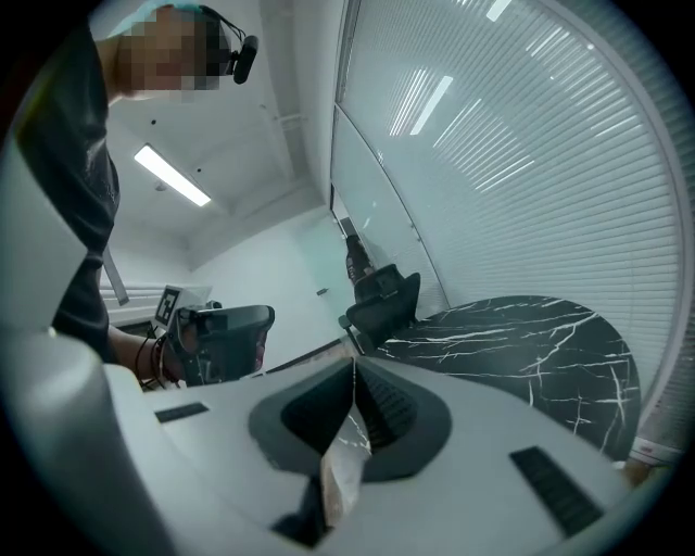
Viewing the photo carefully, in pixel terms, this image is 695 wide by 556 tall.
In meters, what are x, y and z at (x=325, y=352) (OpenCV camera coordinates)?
(-0.436, 1.328, 2.643)

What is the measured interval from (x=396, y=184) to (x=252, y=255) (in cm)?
284.8

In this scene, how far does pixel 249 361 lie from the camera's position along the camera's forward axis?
0.620ft

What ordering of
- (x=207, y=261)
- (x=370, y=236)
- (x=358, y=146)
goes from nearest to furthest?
(x=358, y=146), (x=370, y=236), (x=207, y=261)

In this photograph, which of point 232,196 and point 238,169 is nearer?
point 238,169

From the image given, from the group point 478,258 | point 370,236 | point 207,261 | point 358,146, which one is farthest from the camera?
point 207,261

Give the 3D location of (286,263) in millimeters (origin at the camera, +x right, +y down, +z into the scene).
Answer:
(-1173, -218, 2858)

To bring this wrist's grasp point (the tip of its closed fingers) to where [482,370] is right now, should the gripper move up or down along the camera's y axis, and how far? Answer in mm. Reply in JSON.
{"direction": "down", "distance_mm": 183}

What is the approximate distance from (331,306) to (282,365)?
138.6 centimetres

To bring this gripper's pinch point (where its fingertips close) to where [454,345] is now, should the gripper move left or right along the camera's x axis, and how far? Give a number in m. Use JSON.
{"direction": "right", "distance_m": 0.343}

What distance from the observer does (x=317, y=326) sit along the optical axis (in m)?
2.770

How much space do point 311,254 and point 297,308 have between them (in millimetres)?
1010

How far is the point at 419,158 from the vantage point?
668 mm

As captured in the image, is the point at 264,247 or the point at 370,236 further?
the point at 264,247

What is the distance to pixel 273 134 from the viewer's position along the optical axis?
1.845 m

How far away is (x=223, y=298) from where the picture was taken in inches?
103.63

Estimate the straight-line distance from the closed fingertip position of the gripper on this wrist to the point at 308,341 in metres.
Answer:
2.928

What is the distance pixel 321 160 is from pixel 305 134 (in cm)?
67.3

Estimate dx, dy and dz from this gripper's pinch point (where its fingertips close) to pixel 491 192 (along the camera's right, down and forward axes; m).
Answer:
(0.512, -0.349, 0.335)

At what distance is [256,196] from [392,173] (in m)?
3.216

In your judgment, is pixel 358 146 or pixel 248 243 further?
pixel 248 243

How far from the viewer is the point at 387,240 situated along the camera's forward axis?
4.631 ft

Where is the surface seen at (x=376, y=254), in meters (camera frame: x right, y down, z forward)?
(0.286, -0.231, 1.801)

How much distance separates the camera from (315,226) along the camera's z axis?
302.0 cm

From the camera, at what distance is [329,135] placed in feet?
4.563

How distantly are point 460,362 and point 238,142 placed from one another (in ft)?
10.911

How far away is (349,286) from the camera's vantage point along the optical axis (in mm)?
2938
